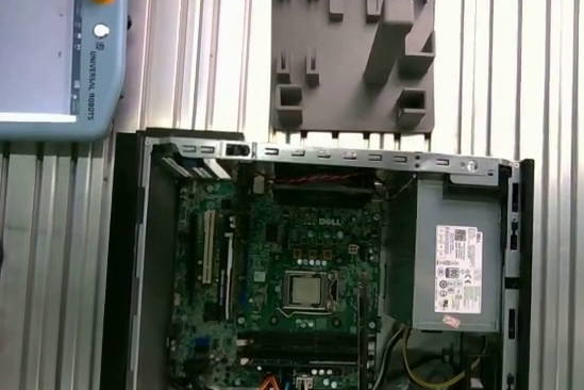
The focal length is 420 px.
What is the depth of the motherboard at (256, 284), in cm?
50.0
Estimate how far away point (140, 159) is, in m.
0.349
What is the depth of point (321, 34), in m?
0.531
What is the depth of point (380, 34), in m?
0.422
